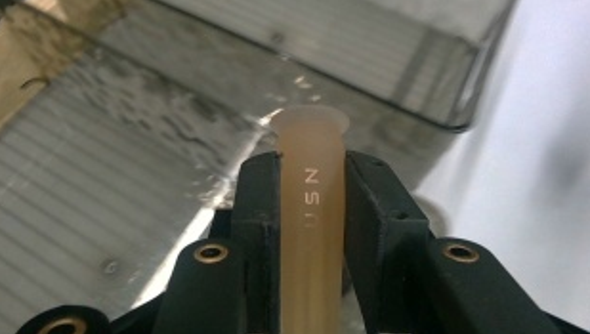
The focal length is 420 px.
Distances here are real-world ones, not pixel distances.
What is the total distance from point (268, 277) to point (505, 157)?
0.239 m

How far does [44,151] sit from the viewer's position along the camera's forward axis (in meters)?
0.239

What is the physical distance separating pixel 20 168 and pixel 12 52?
2.78 inches

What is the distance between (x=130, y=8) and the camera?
21.9cm

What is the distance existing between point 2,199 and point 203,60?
0.138 meters

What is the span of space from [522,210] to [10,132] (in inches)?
12.34

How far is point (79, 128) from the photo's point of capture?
9.76 inches

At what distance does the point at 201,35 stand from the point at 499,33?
0.519 feet

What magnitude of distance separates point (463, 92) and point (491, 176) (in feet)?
0.188

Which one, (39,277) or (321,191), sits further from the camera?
(39,277)

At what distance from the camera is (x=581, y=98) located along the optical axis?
0.297 metres

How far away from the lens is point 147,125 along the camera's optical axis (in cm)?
24.0

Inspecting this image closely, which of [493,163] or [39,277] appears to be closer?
[39,277]

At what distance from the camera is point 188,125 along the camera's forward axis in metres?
0.213

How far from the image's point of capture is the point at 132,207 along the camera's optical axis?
0.747 feet

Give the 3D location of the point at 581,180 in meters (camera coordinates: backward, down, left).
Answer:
(-0.266, 0.008, -0.178)

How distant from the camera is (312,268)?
0.091m

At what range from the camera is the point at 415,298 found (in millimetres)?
74

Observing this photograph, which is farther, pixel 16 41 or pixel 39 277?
pixel 16 41

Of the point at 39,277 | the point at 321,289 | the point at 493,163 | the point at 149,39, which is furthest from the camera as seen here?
the point at 493,163

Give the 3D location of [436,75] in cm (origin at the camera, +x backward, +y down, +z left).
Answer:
(-29.6, -6.5, -9.9)

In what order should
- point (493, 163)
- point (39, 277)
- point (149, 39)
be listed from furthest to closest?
point (493, 163) > point (149, 39) > point (39, 277)

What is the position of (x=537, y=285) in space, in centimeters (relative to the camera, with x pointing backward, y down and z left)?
(-23.5, 6.5, -13.3)
